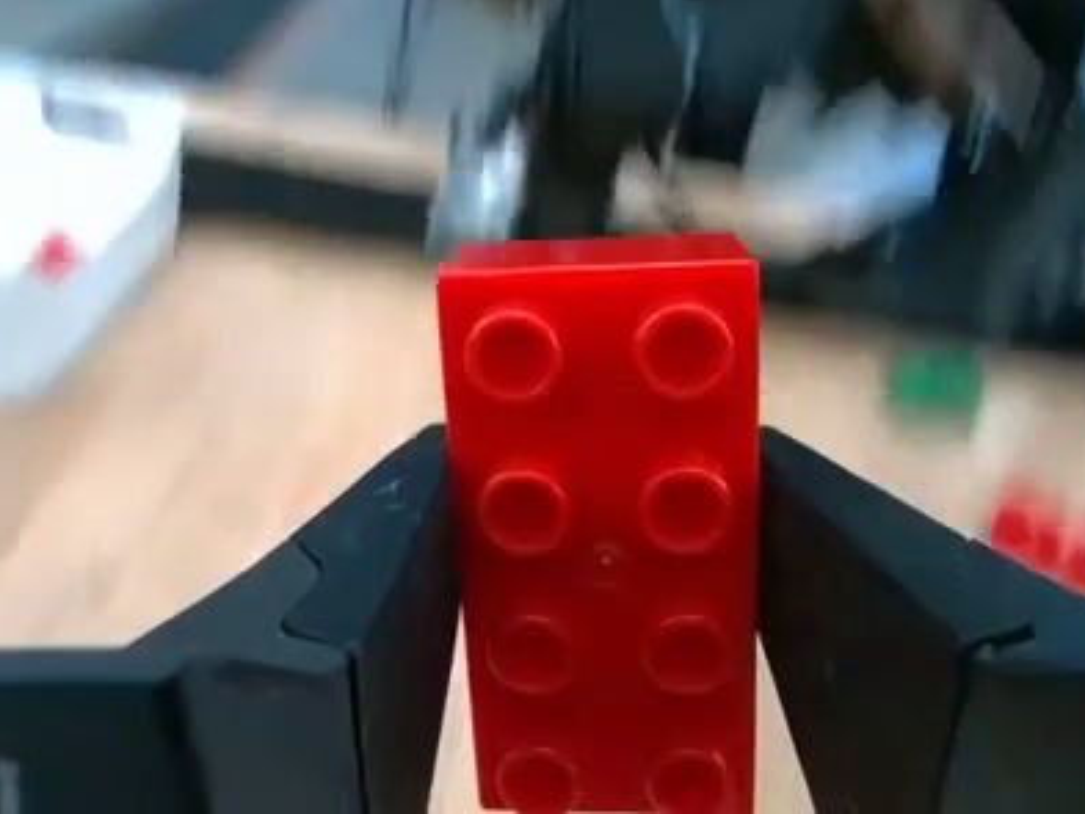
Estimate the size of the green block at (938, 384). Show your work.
Actual size ≈ 5.3 cm
Opposite edges: (890, 384), (981, 384)
Apparent size = 981 − 890 = 91 px
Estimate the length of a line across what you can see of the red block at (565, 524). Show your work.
Actual size ≈ 3.0 cm
Opposite edges: (462, 524), (755, 524)
Apparent size = 755 − 462 = 293 px
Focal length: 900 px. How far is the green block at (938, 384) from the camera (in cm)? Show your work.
Depth = focal length × actual size ÷ apparent size = 900 × 5.3 ÷ 91 = 52.4 cm
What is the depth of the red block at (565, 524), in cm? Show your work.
Depth = focal length × actual size ÷ apparent size = 900 × 3.0 ÷ 293 = 9.2 cm
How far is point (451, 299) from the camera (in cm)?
8.8
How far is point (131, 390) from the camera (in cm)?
43.0
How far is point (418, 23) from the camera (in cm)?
293.7
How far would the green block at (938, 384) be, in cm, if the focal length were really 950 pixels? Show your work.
Depth = focal length × actual size ÷ apparent size = 950 × 5.3 ÷ 91 = 55.3 cm
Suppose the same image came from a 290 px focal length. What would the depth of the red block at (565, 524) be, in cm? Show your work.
Depth = focal length × actual size ÷ apparent size = 290 × 3.0 ÷ 293 = 3.0 cm
